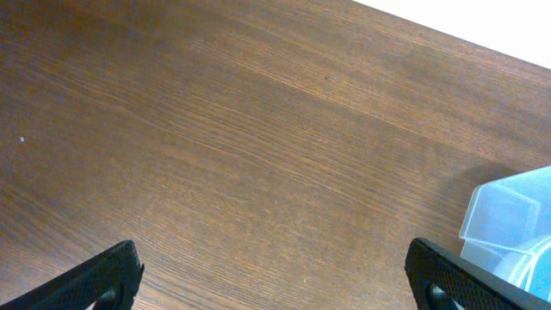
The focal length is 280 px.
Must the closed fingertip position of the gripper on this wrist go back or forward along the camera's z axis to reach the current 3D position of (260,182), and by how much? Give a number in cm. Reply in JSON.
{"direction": "forward", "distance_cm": 22.0}

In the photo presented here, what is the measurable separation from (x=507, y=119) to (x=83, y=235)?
1.671 ft

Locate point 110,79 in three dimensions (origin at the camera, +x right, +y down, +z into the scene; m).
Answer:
(-0.203, -0.093, 0.337)

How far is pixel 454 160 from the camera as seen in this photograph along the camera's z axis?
325 mm

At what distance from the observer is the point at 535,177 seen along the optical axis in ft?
1.037

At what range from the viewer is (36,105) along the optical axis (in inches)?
12.93

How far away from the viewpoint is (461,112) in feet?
1.106

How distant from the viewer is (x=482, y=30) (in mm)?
345

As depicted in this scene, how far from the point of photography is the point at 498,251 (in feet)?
0.983

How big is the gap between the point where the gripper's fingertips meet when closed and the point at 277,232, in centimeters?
21.5

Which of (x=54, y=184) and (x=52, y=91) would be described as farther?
(x=52, y=91)

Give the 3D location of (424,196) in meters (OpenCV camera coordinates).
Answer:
(0.167, 0.047, 0.315)

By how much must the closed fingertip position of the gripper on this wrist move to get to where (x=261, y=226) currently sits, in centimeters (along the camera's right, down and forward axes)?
(-1.6, 4.3, 21.0)

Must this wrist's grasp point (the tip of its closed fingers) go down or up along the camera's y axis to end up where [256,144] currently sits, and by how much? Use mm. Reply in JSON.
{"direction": "up", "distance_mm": 47}

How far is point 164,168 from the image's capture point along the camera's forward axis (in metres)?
0.316

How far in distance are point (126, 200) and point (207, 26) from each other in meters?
0.233

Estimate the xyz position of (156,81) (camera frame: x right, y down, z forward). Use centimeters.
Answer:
(-14.7, -9.0, 33.8)

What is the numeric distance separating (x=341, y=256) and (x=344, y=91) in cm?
19.1

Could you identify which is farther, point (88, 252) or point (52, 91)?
point (52, 91)

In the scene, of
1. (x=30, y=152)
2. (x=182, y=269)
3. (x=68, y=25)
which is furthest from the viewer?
(x=68, y=25)

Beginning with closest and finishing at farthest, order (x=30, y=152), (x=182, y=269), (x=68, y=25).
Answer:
(x=182, y=269)
(x=30, y=152)
(x=68, y=25)

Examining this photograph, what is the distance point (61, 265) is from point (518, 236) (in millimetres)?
495

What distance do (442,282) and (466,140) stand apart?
0.315 metres

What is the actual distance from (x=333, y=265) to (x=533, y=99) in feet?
1.053

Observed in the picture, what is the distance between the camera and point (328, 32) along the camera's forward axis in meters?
0.356

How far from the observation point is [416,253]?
9.0 centimetres
